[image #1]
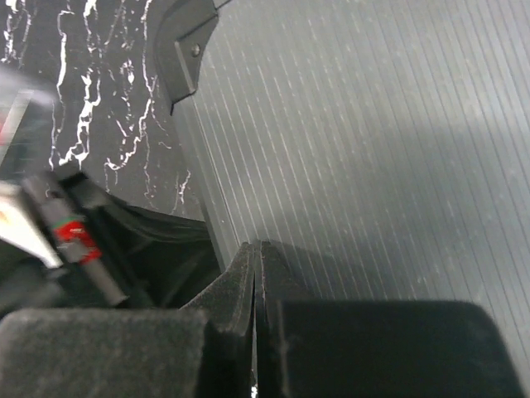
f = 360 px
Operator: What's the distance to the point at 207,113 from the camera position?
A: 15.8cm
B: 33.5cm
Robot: A
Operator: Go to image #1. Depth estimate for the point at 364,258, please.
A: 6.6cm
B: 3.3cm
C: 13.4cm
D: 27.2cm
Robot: C
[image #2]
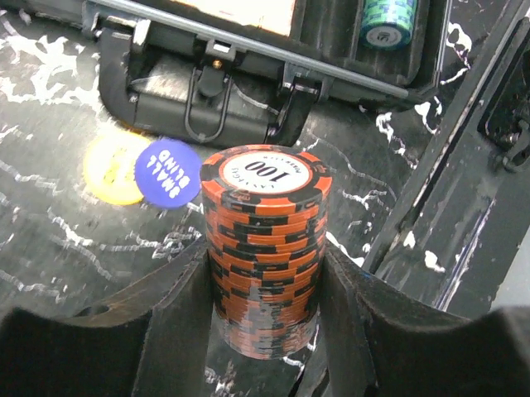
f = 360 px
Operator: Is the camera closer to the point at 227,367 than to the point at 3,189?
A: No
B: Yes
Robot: A
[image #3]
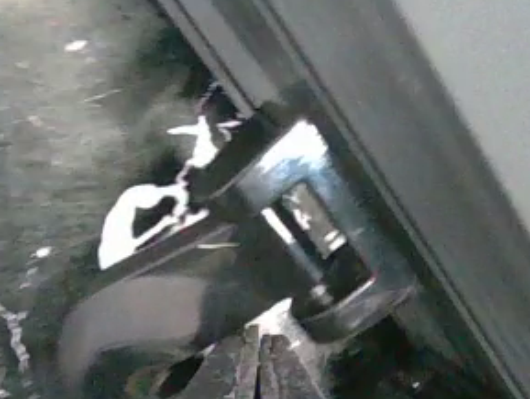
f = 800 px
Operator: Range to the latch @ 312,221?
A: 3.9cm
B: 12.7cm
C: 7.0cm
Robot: B
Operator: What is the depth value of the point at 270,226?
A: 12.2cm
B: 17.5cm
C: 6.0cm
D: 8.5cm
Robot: A
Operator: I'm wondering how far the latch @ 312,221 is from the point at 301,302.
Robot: 1.3cm
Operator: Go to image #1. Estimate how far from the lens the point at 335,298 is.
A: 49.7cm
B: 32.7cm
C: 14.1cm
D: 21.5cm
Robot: C
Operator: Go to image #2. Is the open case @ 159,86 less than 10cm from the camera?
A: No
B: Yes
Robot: A
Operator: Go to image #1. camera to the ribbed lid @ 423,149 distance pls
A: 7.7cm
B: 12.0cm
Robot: B
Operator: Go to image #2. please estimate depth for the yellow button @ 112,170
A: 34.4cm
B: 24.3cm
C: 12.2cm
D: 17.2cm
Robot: B
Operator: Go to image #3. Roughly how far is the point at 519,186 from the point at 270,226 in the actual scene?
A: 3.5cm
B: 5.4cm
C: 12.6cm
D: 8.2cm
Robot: B
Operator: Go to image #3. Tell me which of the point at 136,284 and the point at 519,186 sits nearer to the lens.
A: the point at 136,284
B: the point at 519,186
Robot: B
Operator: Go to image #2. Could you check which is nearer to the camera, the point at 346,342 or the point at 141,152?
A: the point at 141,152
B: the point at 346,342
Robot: B
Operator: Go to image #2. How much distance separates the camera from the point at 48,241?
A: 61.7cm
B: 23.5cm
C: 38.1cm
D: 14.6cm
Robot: B
